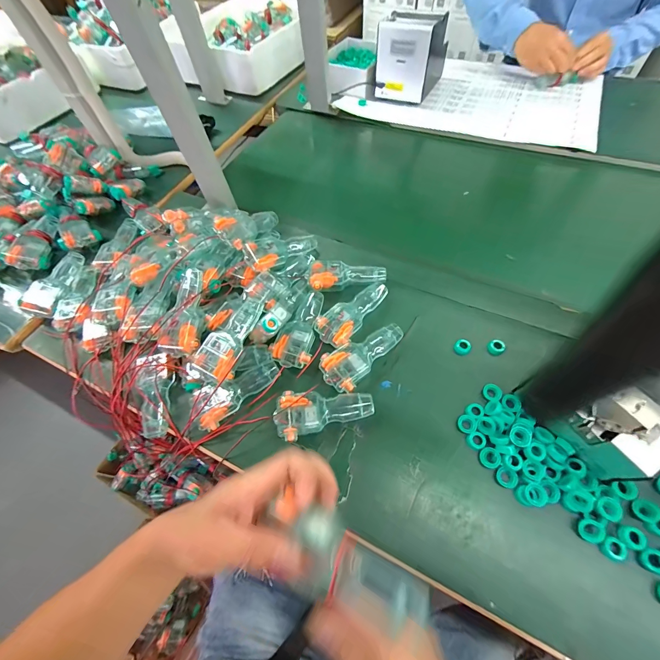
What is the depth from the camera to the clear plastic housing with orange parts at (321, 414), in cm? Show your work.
Opposite edges: (275, 426), (370, 394)
Real size across the line of sight ≈ 13.1 cm
Apparent size = √((370 − 275)² + (426 − 394)²) = 100 px
Focal length ≈ 310 px
Depth = focal length × real size ÷ apparent size = 310 × 13.1 ÷ 100 = 40.6 cm
